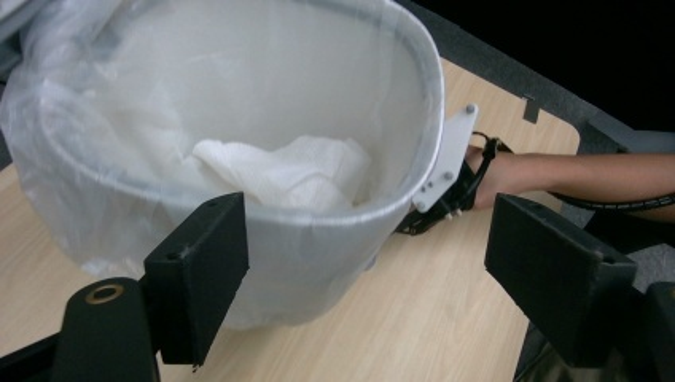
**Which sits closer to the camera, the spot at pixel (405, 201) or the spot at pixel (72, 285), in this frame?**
the spot at pixel (405, 201)

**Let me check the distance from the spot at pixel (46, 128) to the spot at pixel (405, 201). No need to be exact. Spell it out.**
seventeen centimetres

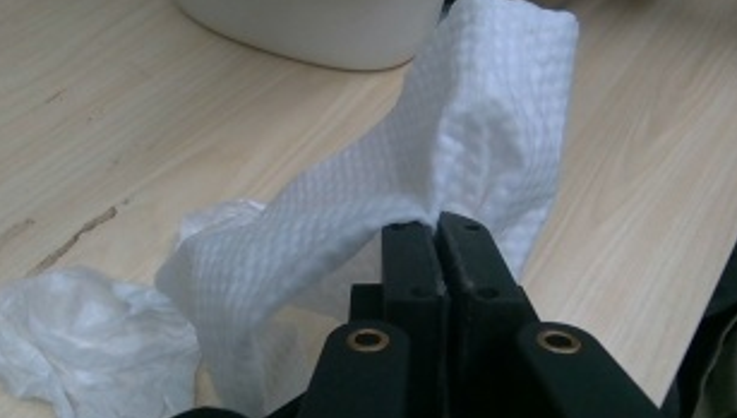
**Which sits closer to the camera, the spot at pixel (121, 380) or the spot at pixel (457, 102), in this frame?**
the spot at pixel (457, 102)

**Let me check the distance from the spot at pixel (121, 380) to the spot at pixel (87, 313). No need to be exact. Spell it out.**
four centimetres

